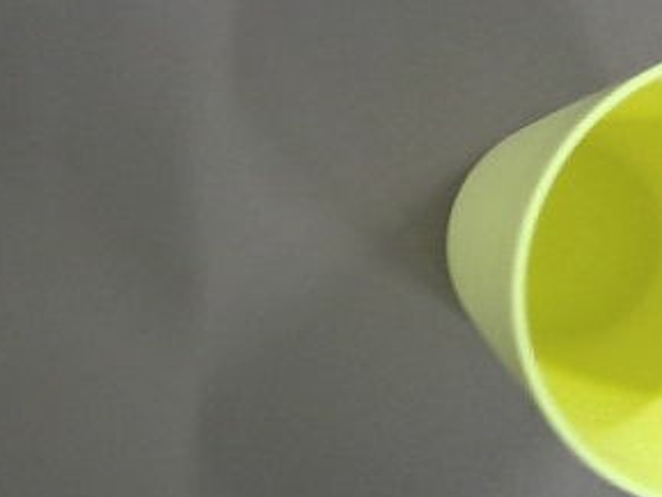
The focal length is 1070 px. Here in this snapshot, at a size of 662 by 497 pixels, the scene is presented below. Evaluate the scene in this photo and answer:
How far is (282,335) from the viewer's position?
0.809 ft

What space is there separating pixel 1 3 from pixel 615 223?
149 millimetres

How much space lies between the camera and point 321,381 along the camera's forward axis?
0.249 meters

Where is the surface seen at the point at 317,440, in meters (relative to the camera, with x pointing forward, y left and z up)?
(0.250, 0.003, -0.045)

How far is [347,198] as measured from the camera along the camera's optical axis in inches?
9.69

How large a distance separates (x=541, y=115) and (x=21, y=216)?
12.1cm

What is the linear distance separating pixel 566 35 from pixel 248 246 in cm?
8.8

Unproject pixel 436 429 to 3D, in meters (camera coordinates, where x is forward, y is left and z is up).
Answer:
(0.255, -0.025, -0.043)

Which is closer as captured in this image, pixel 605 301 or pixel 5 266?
pixel 5 266

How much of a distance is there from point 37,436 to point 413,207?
0.332ft

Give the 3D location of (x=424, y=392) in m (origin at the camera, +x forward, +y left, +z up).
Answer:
(0.253, -0.022, -0.034)

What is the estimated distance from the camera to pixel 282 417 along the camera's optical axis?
0.815ft

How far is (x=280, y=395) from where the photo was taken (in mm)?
248

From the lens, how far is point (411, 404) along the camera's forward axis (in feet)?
0.830

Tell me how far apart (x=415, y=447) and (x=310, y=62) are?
9.3cm

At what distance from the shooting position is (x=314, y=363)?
0.248 metres

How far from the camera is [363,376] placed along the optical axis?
251 mm

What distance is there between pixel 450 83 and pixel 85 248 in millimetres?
91

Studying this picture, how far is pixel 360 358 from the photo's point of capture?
0.820ft
